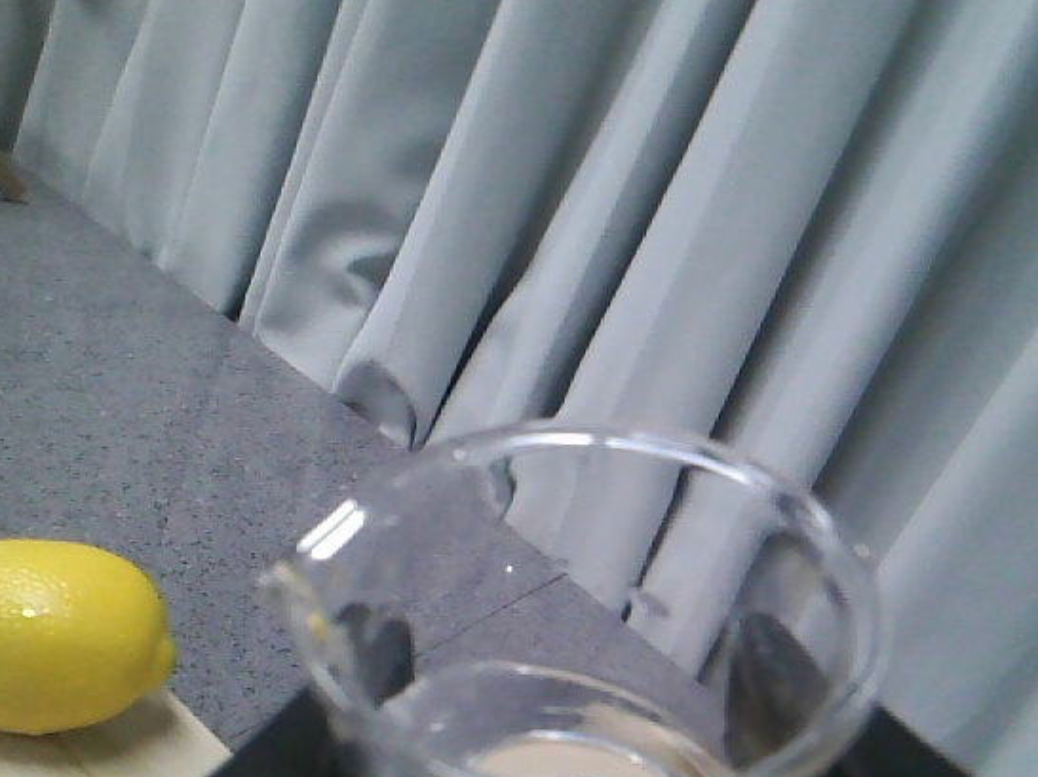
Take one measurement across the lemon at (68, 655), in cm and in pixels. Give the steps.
Real size ≈ 6.2 cm
Endpoints: (68, 542), (68, 728)
Size in the image = 728 − 542 = 186 px
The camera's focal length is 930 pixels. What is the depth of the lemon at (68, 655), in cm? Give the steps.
Depth = focal length × real size / size in the image = 930 × 6.2 / 186 = 31.0 cm
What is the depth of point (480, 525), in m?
0.10
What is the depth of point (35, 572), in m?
0.31
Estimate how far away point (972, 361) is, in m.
0.54
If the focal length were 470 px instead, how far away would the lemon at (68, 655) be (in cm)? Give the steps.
Depth = focal length × real size / size in the image = 470 × 6.2 / 186 = 15.7 cm
